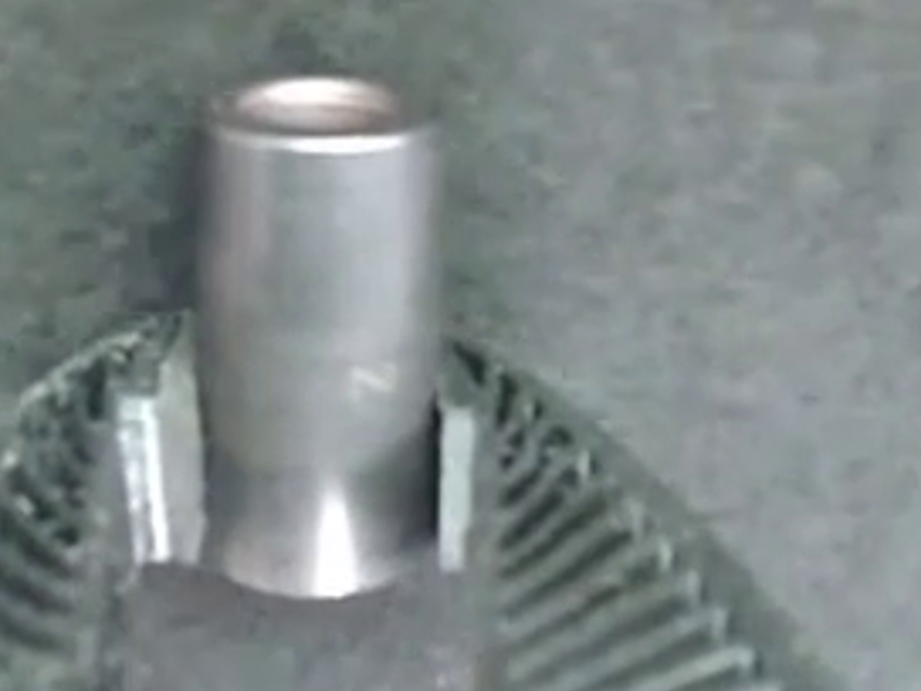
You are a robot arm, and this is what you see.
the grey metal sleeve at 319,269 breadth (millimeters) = 19
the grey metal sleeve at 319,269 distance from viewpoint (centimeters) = 11.7
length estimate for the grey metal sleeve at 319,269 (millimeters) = 43
